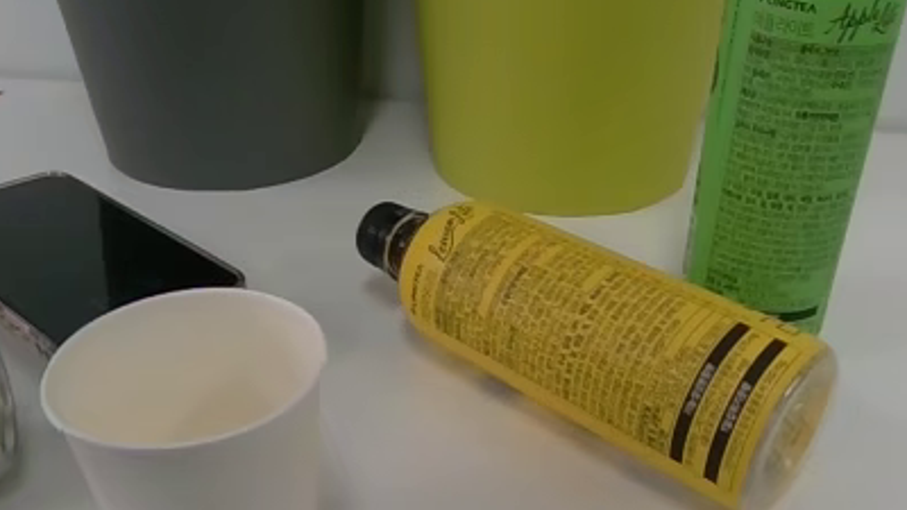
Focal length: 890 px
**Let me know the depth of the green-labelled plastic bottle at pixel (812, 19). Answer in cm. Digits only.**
29.9

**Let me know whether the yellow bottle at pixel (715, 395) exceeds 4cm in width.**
yes

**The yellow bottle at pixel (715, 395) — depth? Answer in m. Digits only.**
0.277

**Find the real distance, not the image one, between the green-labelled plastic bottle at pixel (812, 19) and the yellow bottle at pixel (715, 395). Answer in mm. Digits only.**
133

